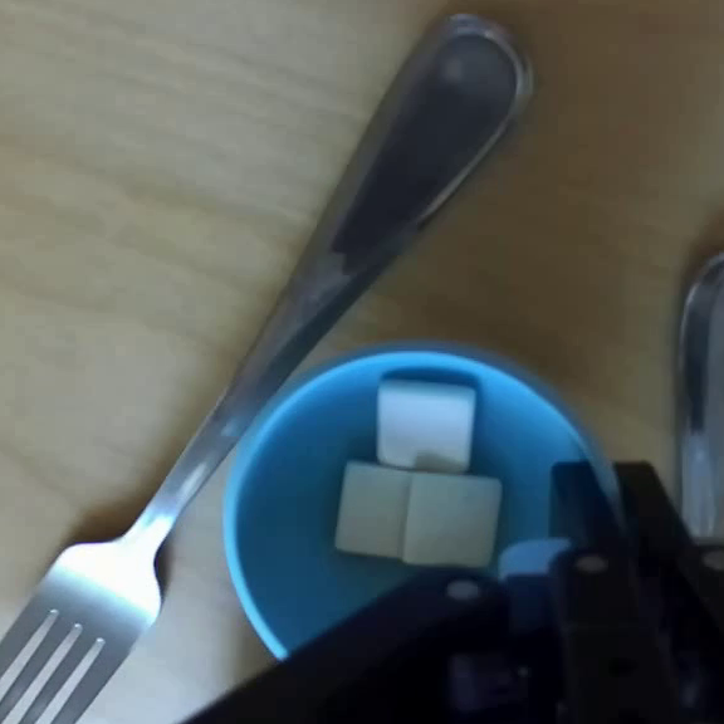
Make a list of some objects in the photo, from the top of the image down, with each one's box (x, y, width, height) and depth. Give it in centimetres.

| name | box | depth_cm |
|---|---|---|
| blue cup | [224, 344, 391, 313] | 17.6 |
| white cube | [377, 380, 99, 93] | 17.9 |
| white cube | [334, 461, 78, 98] | 18.4 |
| white cube | [402, 473, 100, 94] | 18.3 |

